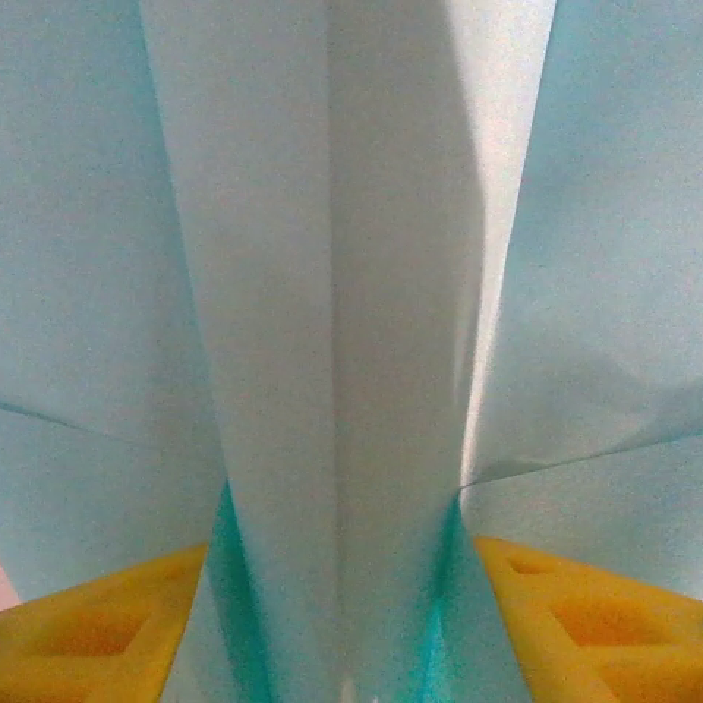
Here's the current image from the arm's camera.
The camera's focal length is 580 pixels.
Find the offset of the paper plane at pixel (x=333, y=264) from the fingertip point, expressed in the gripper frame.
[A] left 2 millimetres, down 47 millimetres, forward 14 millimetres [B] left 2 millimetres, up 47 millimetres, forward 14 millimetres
[B]
